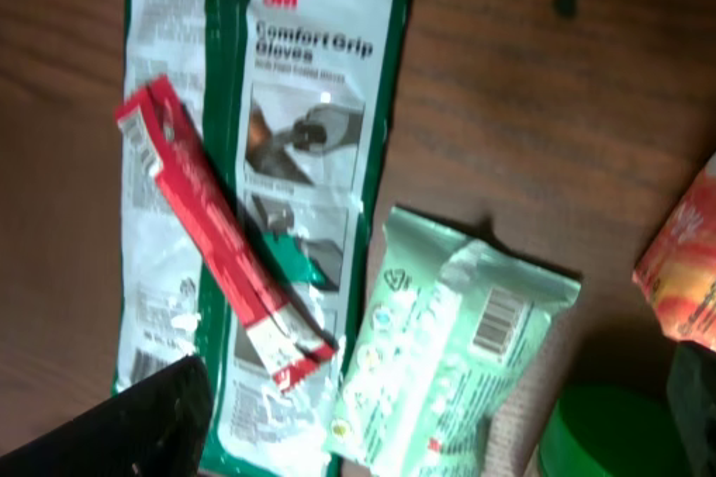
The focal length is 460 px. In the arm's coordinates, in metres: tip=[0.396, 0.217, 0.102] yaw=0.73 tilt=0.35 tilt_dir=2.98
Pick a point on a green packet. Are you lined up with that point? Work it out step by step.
Green packet: pixel (466, 303)
Going straight down, the gripper lands at: (482, 272)
Error right in the image ≈ -0.006 m
Error up in the image ≈ -0.011 m
Image right, in the arm's axes = (cos(yaw), sin(yaw)) = (cos(0.73), sin(0.73)) = (0.745, 0.667)
Image up, in the arm's axes = (-sin(yaw), cos(yaw)) = (-0.667, 0.745)
Move = error right × image right + error up × image up = -0.006 × (0.745, 0.667) + (-0.011) × (-0.667, 0.745) = (0.003, -0.012) m
Target = tip + move = (0.396, 0.217) + (0.003, -0.012) = (0.399, 0.205) m
Length of the move = √(0.003² + (-0.012)²) = 0.012 m
Lined up (within 0.02 m)? 0.012 < 0.02, so yes
